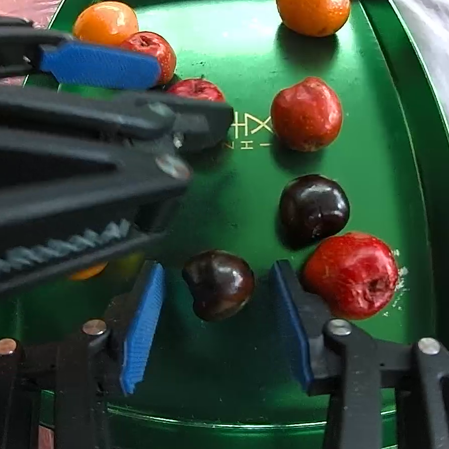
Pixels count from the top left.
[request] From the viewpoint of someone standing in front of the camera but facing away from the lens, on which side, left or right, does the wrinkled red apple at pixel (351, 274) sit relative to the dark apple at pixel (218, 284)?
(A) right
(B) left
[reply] A
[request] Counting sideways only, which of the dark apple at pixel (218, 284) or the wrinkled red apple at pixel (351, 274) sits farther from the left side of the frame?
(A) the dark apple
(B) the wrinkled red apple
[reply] B
